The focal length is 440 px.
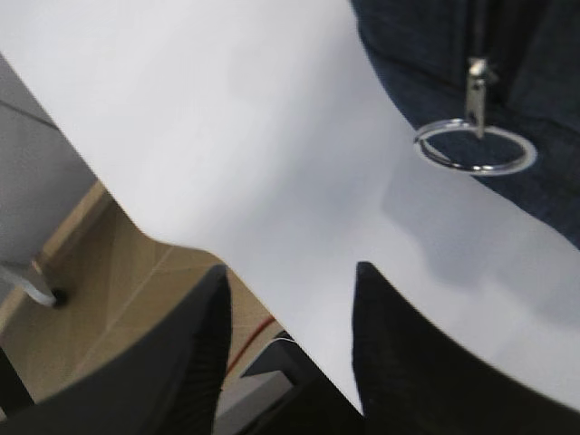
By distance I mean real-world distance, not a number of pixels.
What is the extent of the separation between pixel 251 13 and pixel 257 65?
0.04 meters

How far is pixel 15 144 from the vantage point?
910 millimetres

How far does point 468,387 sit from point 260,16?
24.0 centimetres

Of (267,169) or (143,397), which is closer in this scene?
(143,397)

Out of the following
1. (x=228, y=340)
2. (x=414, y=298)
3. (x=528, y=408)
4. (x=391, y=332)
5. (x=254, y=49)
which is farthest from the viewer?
(x=254, y=49)

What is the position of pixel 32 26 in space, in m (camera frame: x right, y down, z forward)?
(-0.219, -0.147, 0.378)

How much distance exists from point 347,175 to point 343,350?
0.258 feet

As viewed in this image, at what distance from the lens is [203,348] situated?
3.46 inches

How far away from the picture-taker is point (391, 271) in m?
0.19

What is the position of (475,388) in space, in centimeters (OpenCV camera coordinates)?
(2.7, 2.8, 6.7)

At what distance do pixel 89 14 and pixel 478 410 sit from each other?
37.5 centimetres

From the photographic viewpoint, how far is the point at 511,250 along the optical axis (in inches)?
6.76

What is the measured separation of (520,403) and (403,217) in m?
0.14

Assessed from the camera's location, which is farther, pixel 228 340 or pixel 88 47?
pixel 88 47

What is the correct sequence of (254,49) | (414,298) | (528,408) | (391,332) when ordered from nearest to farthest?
(528,408), (391,332), (414,298), (254,49)

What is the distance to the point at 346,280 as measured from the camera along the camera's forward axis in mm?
196

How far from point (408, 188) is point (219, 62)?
141mm

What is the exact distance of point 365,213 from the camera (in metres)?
0.20

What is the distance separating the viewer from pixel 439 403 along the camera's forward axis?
0.06 meters

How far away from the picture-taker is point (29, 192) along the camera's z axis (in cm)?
100.2

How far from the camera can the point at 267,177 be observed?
0.23m

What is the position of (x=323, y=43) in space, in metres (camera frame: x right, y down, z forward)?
(0.017, -0.083, 0.235)

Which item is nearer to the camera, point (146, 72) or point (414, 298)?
point (414, 298)
